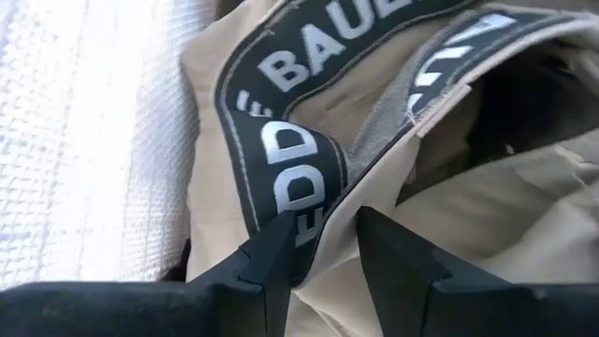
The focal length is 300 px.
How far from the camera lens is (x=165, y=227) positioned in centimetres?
18.6

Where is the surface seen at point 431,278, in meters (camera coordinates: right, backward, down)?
(0.026, -0.061, 0.022)

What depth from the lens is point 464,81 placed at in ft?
0.29

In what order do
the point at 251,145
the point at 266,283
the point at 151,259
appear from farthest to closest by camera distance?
the point at 151,259, the point at 251,145, the point at 266,283

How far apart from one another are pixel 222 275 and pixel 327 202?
0.06m

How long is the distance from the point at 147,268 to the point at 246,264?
13.6 centimetres

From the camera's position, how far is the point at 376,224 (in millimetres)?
90

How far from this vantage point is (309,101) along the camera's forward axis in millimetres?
151

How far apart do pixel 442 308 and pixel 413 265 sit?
1.2 cm

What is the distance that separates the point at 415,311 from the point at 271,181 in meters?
0.06

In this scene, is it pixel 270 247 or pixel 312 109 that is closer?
pixel 270 247

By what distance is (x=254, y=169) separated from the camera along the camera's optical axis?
0.11 metres

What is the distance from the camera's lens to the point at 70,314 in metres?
0.04

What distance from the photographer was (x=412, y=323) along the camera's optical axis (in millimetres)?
70

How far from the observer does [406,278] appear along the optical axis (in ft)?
0.23

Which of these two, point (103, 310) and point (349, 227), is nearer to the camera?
point (103, 310)

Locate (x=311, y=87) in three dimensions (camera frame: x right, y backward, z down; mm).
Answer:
(5, -147, -41)

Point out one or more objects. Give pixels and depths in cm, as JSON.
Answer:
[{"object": "lettered black waistband", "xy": [280, 140], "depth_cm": 11.7}]
